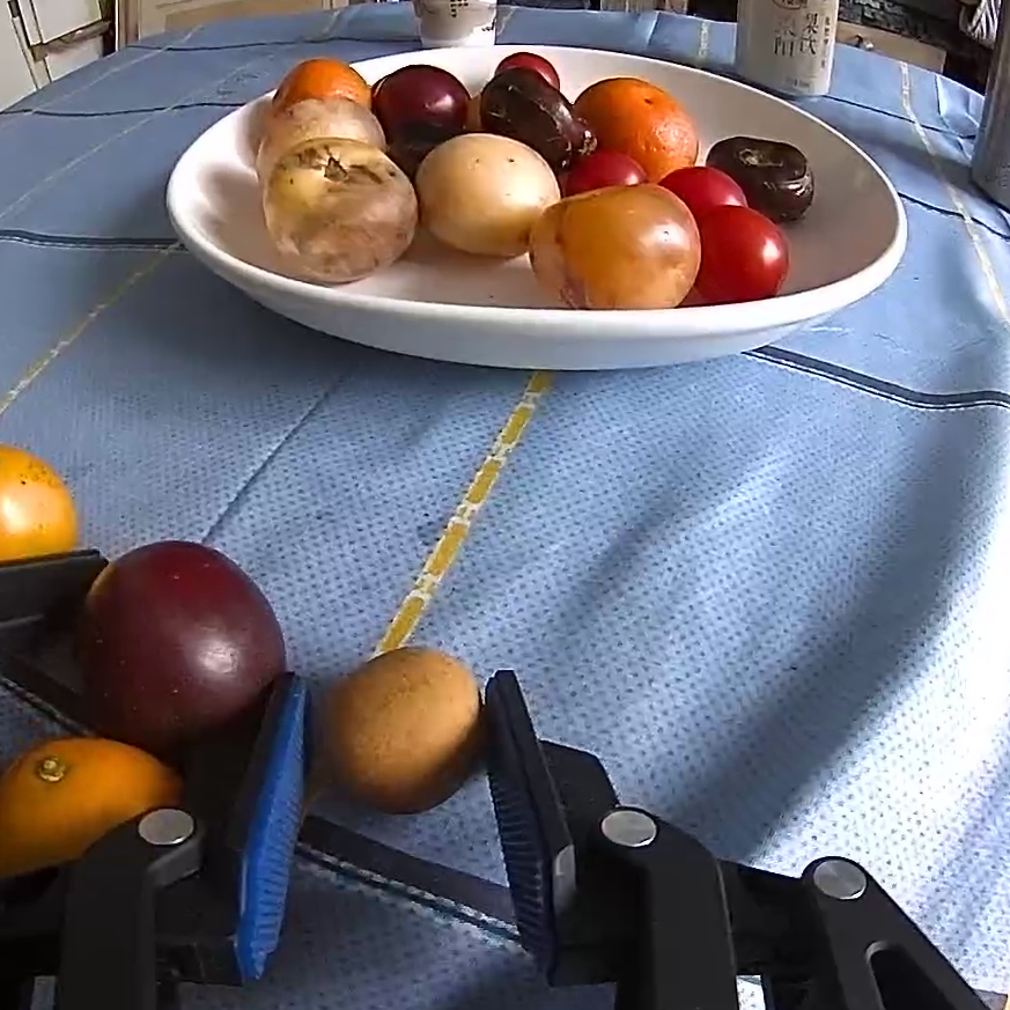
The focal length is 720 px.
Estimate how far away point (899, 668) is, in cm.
11.7
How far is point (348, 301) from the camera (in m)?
0.151
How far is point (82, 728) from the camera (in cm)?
13.2
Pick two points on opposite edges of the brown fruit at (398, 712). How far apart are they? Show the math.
Physical size ≈ 2.7 cm
Edges: (396, 815), (400, 647)
Size in pixels = sqrt((400 - 396)^2 + (815 - 647)^2) = 168 px
